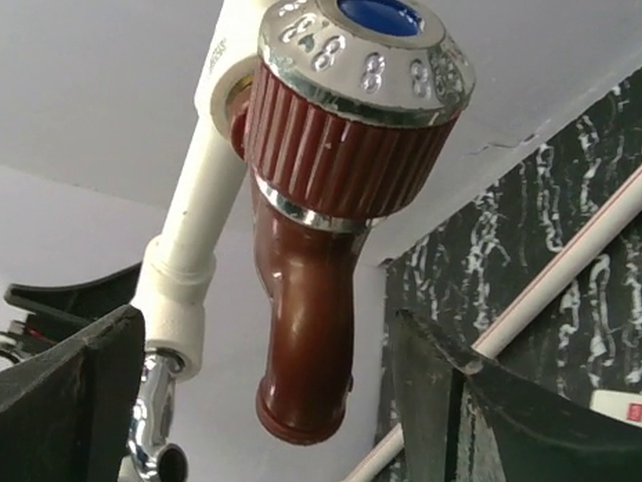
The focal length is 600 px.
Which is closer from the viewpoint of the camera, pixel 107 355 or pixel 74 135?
pixel 107 355

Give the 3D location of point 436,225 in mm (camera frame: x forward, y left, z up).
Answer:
(890, -169, 23)

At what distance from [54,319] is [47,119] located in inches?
19.69

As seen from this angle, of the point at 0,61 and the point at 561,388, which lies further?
the point at 0,61

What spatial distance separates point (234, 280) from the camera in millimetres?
956

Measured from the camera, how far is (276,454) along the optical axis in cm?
88.8

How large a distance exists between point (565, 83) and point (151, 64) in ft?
1.47

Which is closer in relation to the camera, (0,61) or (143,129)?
(0,61)

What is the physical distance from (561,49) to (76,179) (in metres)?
0.68

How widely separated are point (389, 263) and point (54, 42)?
607 millimetres

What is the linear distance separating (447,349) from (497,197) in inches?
26.22

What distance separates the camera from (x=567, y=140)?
2.119ft

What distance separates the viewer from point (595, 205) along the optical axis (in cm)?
58.1

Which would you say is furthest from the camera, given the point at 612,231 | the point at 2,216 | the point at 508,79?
the point at 2,216

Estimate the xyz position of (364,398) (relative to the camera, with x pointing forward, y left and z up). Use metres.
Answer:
(0.970, -0.070, -0.254)

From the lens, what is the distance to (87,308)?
0.38 m

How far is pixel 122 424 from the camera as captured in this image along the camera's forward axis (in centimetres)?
13.0

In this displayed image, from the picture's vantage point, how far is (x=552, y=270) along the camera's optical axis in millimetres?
583

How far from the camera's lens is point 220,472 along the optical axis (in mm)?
848

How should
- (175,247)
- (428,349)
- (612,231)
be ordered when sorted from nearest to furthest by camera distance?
(428,349)
(175,247)
(612,231)

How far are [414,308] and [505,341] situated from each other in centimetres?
24.0

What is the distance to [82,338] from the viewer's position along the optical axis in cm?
11.9

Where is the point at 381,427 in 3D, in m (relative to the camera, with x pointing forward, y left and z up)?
(0.889, -0.089, -0.276)
